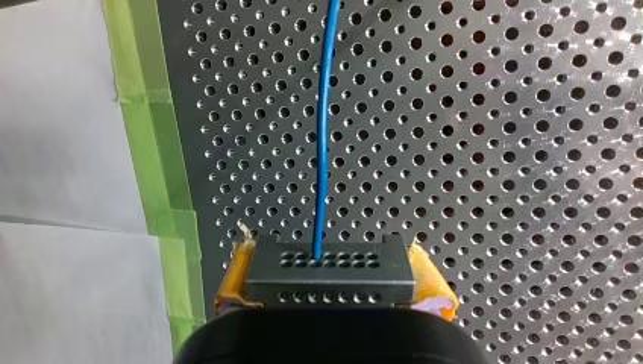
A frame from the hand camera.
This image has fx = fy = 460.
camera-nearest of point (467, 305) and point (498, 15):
point (498, 15)
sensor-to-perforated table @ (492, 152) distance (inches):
12.5
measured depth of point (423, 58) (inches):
12.2
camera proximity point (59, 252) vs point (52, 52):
point (52, 52)
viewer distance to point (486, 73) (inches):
11.9
